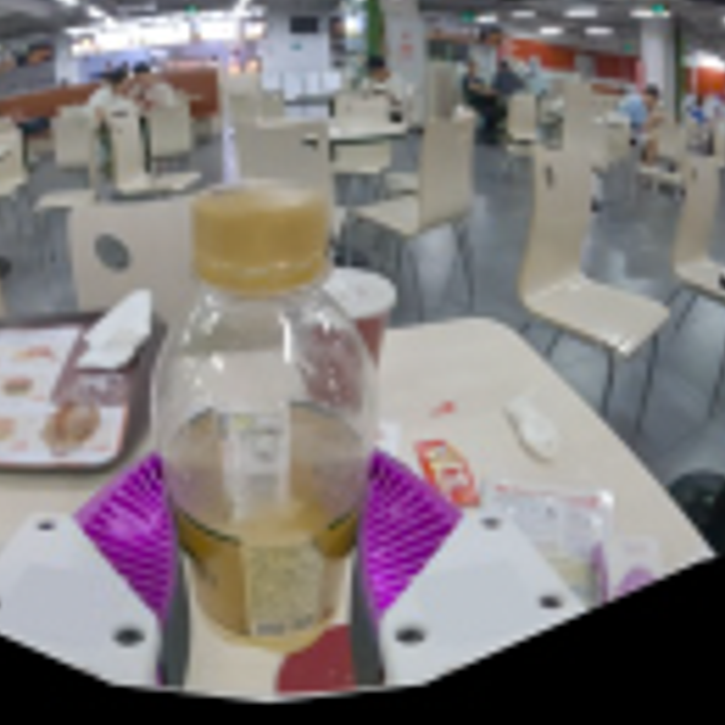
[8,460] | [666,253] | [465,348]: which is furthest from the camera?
[666,253]

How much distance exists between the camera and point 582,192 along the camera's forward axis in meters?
1.35

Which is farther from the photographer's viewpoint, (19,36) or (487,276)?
(19,36)

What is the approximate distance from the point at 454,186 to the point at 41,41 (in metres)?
6.90

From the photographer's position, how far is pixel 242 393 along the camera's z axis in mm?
90

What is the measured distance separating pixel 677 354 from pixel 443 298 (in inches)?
50.75

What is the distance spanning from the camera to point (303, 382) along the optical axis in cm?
9.3

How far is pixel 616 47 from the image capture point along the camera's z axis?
593.4 centimetres

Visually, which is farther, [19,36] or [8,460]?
[19,36]

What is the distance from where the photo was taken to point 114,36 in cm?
521.8

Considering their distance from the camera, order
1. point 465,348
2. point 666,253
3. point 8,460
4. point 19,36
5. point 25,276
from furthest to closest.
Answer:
point 19,36, point 666,253, point 25,276, point 465,348, point 8,460

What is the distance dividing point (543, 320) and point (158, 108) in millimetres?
3491

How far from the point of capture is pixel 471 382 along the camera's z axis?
52.6 cm

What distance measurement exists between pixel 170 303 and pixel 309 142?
42.58 inches

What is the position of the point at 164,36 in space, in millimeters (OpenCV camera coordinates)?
(-2762, -4679, 5474)

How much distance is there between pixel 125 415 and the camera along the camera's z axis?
0.44 metres

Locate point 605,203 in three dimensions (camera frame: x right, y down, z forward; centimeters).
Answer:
(237.9, -134.3, 405.1)

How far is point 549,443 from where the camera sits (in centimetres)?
43.6

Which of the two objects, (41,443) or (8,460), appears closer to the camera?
(8,460)

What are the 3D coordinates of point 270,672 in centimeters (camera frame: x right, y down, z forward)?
(-4.4, 20.0, 25.6)

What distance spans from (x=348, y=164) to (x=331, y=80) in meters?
4.92

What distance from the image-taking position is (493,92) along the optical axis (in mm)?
5505

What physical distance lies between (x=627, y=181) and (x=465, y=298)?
3.48 meters
